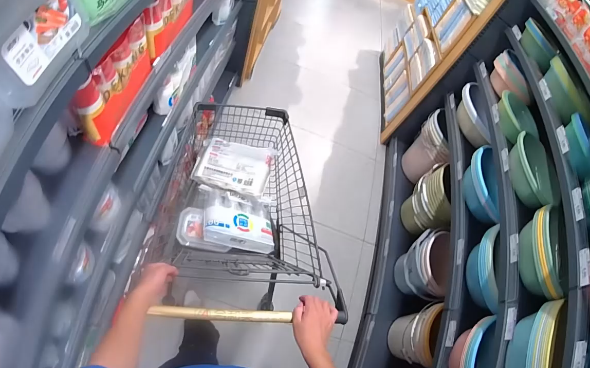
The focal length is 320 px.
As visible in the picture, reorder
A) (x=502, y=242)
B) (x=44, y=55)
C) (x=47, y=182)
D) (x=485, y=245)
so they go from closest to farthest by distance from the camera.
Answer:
(x=44, y=55), (x=47, y=182), (x=502, y=242), (x=485, y=245)

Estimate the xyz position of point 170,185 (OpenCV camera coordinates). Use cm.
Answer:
(-56.1, -0.1, 136.4)

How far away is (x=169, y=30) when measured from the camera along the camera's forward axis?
0.785 metres

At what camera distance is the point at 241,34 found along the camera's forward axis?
1754 millimetres

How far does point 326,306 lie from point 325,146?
1.565m

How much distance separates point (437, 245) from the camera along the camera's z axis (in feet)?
4.942

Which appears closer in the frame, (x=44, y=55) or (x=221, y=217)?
(x=44, y=55)

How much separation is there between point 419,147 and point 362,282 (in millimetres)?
926

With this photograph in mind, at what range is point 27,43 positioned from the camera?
0.297 meters

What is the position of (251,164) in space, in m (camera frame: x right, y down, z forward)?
(-0.179, -0.082, 1.300)

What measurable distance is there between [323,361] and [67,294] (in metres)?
0.693

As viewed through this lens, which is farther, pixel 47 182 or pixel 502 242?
pixel 502 242

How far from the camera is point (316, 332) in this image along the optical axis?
639 mm

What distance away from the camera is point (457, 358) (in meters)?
1.008

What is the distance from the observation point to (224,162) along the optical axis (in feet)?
4.252

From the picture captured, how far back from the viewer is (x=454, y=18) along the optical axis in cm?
156.0

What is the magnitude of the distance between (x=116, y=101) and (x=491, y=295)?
136.8 cm

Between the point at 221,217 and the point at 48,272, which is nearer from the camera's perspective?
the point at 48,272

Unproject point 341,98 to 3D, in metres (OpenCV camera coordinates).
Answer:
(0.392, -0.686, 2.478)

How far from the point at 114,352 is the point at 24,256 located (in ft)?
1.184

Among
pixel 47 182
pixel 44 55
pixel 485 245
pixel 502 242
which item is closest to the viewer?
pixel 44 55

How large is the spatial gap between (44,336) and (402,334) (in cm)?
158.2

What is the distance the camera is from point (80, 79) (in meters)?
0.427
